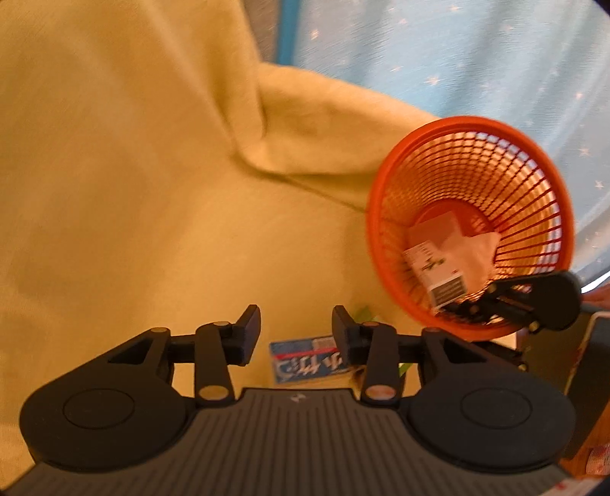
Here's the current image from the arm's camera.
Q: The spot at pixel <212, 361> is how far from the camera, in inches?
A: 2.7 in.
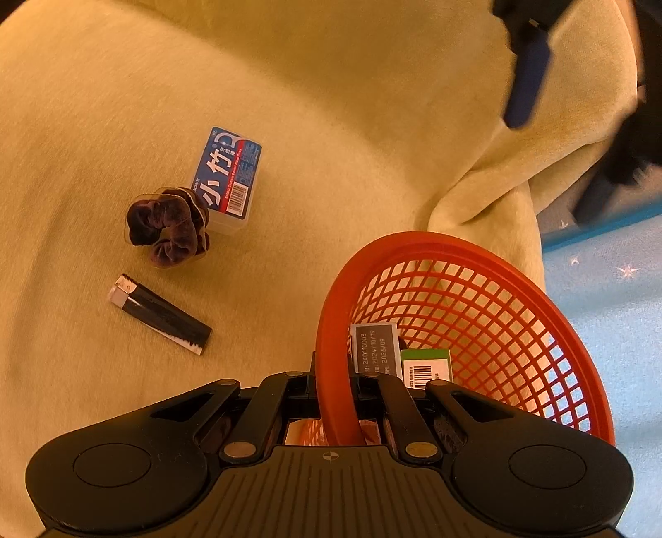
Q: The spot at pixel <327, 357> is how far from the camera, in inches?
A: 3.8 in.
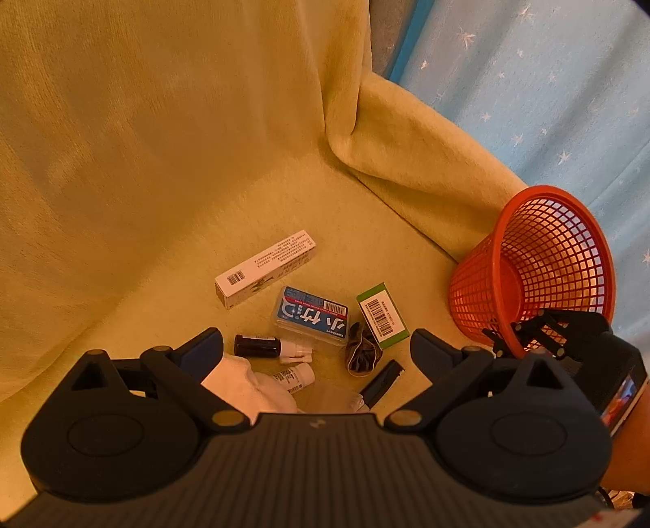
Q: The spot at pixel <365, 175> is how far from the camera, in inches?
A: 14.4 in.
